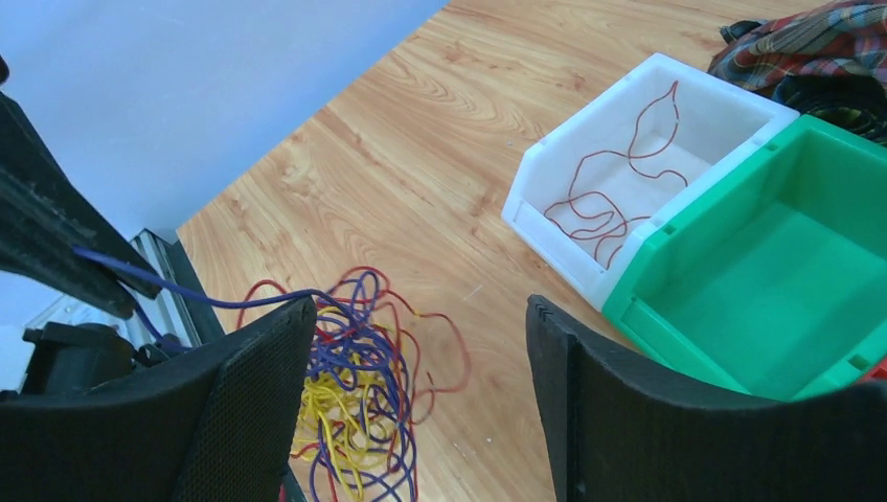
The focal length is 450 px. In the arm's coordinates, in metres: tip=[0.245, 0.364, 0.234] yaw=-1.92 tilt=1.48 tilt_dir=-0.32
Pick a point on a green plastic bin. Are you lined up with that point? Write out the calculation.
Green plastic bin: pixel (747, 302)
Spot straight below the gripper: (529, 444)
Offset right in the picture ≈ 0.166 m
Offset up in the picture ≈ 0.083 m
Picture right, in the arm's axes = (cos(yaw), sin(yaw)) = (cos(-1.92), sin(-1.92)) = (-0.342, -0.940)
Picture up, in the arm's axes = (-sin(yaw), cos(yaw)) = (0.940, -0.342)
Move = offset right * picture right + offset up * picture up = 0.166 * (-0.342, -0.940) + 0.083 * (0.940, -0.342) = (0.021, -0.184) m
Goal = tip + move = (0.245, 0.364) + (0.021, -0.184) = (0.266, 0.180) m
Length of the move = sqrt(0.021^2 + (-0.184)^2) = 0.185 m
Lined up (within 0.02 m)? 0.185 >= 0.02, so no
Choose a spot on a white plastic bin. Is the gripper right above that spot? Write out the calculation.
White plastic bin: pixel (728, 119)
Spot straight below the gripper: (529, 444)
Offset right in the picture ≈ 0.183 m
Offset up in the picture ≈ 0.204 m
Picture right, in the arm's axes = (cos(yaw), sin(yaw)) = (cos(-1.92), sin(-1.92)) = (-0.342, -0.940)
Picture up, in the arm's axes = (-sin(yaw), cos(yaw)) = (0.940, -0.342)
Move = offset right * picture right + offset up * picture up = 0.183 * (-0.342, -0.940) + 0.204 * (0.940, -0.342) = (0.129, -0.242) m
Goal = tip + move = (0.245, 0.364) + (0.129, -0.242) = (0.374, 0.122) m
Length of the move = sqrt(0.129^2 + (-0.242)^2) = 0.274 m
Lined up (within 0.02 m)? 0.274 >= 0.02, so no
